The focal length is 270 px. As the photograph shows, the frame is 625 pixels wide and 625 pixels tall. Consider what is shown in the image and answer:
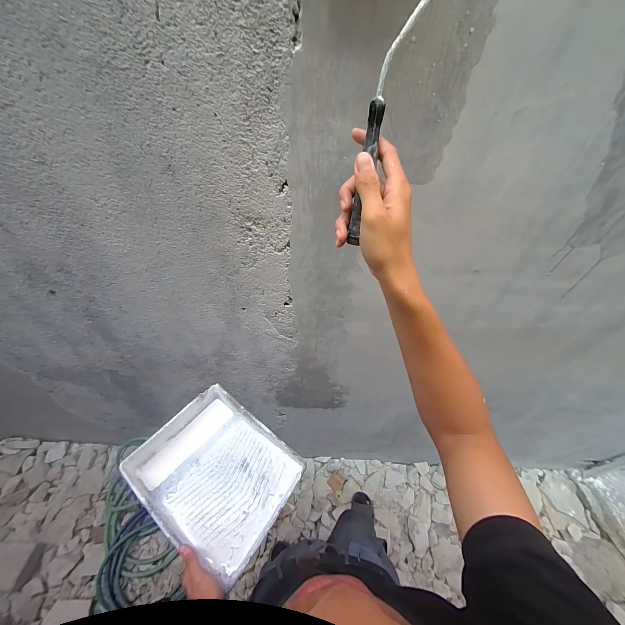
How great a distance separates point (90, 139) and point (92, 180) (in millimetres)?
64

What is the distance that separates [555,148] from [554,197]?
7.8 cm

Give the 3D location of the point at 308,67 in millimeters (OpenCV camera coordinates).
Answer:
(-4, -289, 319)

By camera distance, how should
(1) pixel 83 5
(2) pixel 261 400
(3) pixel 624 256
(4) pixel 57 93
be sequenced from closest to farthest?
(1) pixel 83 5 < (4) pixel 57 93 < (3) pixel 624 256 < (2) pixel 261 400

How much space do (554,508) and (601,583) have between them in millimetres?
301

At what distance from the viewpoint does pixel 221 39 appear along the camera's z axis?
0.996 feet

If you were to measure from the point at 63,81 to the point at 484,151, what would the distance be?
55.4 cm

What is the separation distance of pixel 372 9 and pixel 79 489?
83.88 inches

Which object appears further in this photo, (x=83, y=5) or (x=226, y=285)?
(x=226, y=285)

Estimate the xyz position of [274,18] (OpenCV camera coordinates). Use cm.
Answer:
(-4.1, -31.6, 29.1)

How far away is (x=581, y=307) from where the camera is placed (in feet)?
1.938

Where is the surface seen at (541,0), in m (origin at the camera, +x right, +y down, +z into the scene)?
(0.234, -0.319, 0.277)

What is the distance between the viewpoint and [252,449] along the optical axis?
2.311 ft

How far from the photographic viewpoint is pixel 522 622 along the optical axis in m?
0.206

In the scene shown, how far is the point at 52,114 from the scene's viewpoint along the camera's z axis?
0.361 metres

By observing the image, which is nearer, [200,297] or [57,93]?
[57,93]

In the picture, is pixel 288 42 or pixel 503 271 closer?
pixel 288 42

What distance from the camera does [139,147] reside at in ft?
1.273

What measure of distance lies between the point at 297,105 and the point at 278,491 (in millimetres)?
753

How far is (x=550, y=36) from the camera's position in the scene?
0.297 m

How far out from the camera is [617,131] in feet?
1.164

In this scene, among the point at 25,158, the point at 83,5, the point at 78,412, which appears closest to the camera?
the point at 83,5

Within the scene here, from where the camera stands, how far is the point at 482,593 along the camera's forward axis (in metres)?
0.230
